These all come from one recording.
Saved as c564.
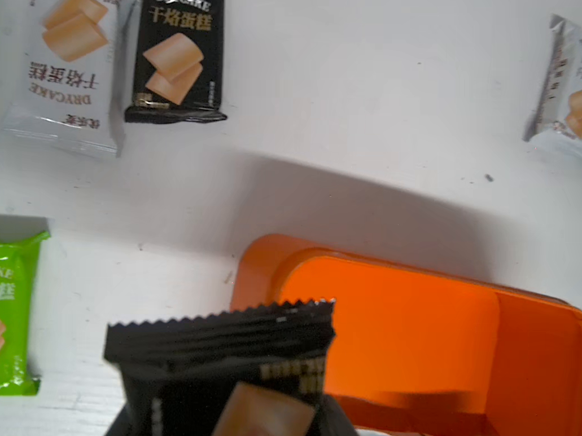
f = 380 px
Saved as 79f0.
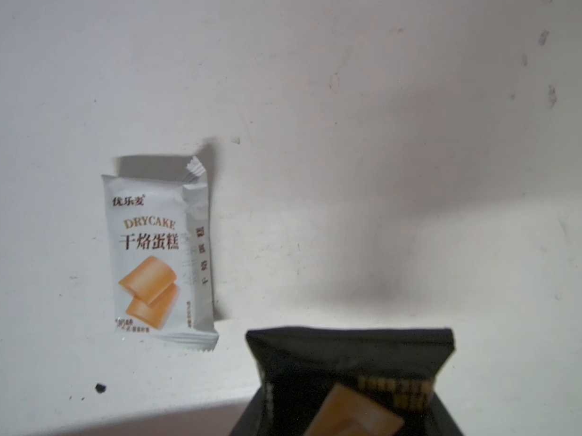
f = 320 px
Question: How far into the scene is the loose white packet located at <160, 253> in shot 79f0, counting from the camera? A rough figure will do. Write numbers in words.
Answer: one hundred sixty-four millimetres

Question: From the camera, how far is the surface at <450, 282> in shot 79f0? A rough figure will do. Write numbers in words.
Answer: one hundred forty-four millimetres

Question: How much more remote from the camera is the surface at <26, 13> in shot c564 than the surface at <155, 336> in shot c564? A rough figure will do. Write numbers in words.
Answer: seventy-nine millimetres

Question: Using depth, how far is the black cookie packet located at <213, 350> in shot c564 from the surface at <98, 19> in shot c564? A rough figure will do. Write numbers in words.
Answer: one hundred fifty-nine millimetres

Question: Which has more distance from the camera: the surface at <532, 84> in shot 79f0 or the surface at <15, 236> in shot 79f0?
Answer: the surface at <15, 236> in shot 79f0

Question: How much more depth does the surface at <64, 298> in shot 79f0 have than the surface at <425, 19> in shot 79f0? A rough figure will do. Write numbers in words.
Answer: fifty-eight millimetres

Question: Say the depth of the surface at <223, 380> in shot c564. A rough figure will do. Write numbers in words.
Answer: eighty-four millimetres

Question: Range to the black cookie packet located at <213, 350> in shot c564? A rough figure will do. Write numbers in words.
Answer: eighty-seven millimetres

